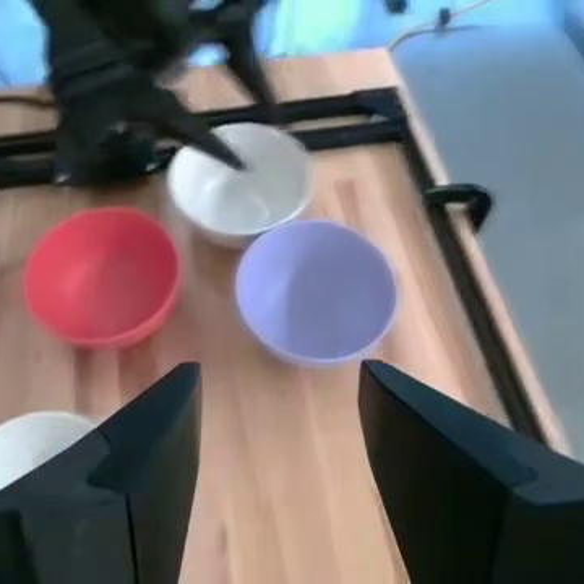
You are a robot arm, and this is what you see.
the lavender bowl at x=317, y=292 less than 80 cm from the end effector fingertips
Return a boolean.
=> true
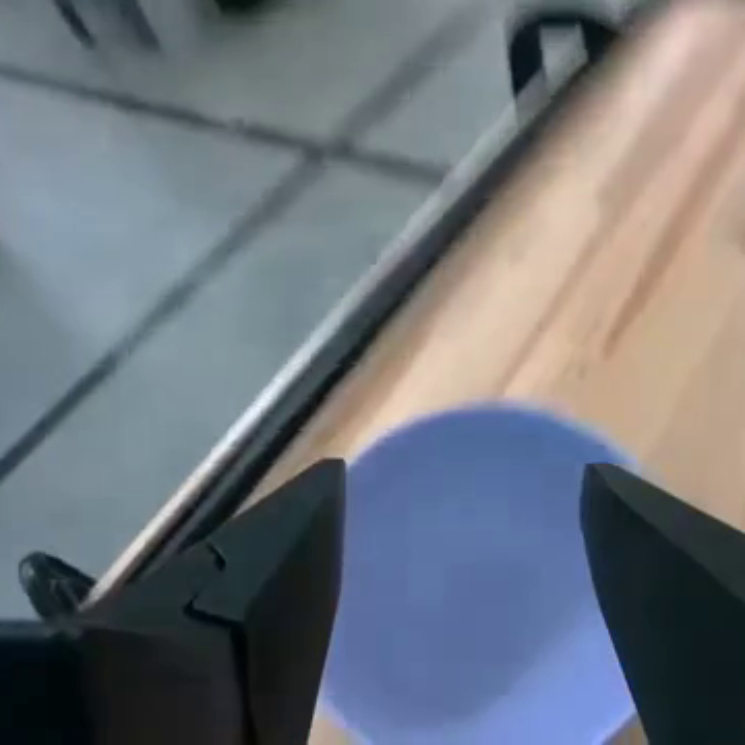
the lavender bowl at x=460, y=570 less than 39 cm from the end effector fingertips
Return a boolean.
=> true
